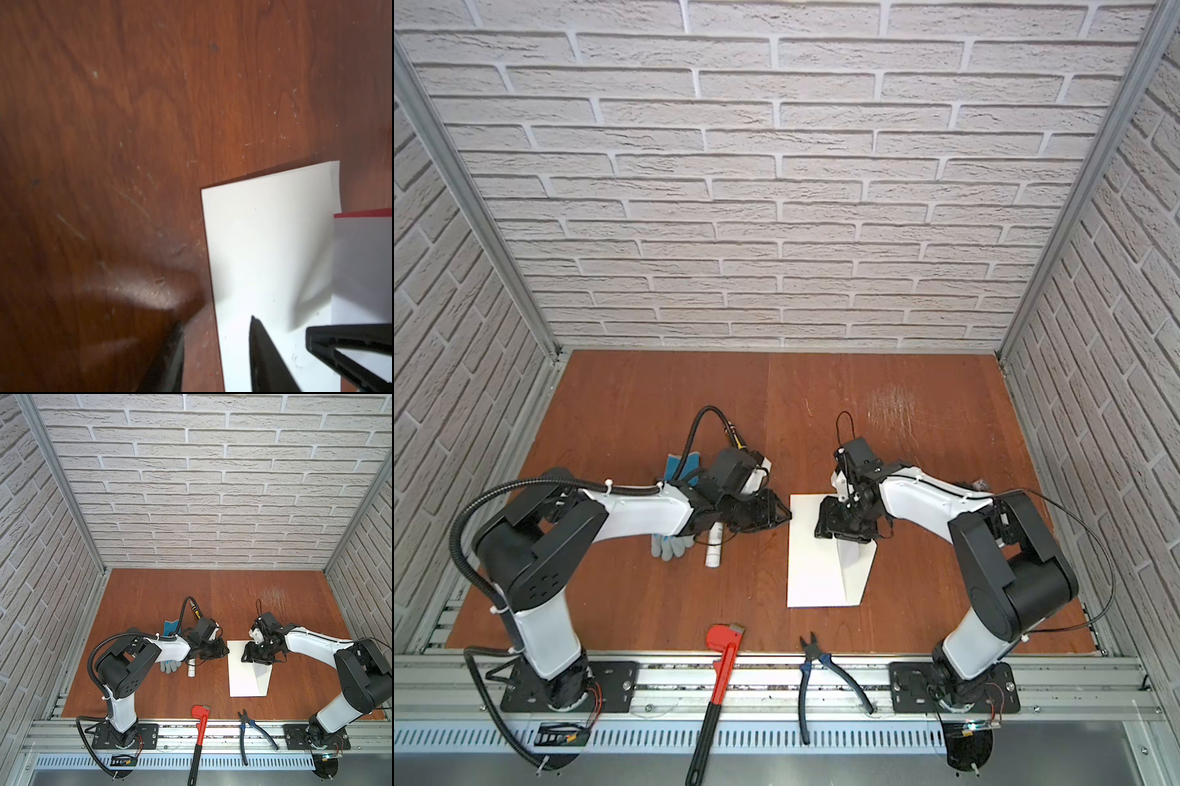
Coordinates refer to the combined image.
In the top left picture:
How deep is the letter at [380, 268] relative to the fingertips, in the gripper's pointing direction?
42 millimetres.
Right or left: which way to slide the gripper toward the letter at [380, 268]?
right
